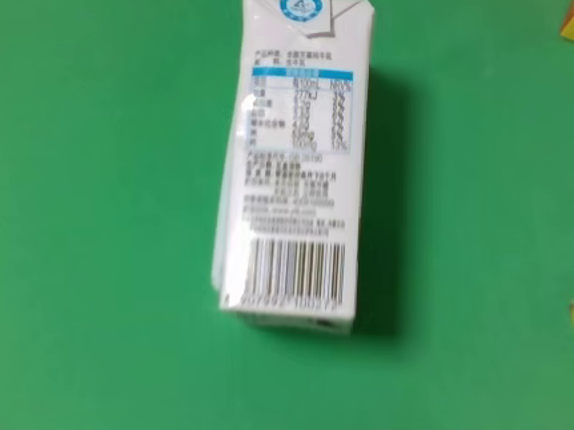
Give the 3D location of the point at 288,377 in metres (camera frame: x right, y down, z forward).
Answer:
(0.000, 0.058, 0.289)

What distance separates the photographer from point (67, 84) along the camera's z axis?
31.2cm

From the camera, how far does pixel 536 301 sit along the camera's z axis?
0.29 meters

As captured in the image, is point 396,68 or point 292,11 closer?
point 292,11

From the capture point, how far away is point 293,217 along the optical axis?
0.24 metres

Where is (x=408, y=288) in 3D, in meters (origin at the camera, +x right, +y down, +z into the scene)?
(0.044, 0.027, 0.296)

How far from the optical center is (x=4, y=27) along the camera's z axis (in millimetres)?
316

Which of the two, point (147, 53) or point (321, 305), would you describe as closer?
point (321, 305)

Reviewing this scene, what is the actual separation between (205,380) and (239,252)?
0.07 m

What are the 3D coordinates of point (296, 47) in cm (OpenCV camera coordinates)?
(0.3, -5.2, 24.8)

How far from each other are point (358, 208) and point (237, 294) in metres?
0.04

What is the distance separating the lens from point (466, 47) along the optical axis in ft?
1.03

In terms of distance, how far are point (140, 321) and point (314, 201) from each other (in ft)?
0.30

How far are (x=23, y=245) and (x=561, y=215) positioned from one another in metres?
0.20

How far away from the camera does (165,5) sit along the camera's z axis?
319 mm

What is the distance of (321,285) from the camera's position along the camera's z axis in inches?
9.24

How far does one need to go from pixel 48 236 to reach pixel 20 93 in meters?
0.06

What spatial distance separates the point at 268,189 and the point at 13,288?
0.374 ft

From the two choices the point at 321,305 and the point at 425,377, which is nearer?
the point at 321,305

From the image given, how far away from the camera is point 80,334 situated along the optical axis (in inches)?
11.47

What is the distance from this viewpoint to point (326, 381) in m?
0.29
